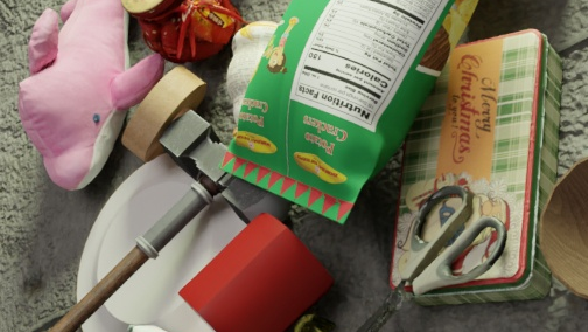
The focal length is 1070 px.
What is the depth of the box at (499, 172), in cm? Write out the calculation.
Edges: (489, 38), (471, 304)
True size ≈ 20.2 cm
Apparent size = √((489 - 471)² + (304 - 38)²) = 267 px
Distance = focal length · true size / apparent size = 1070 · 20.2 / 267 = 81.0 cm
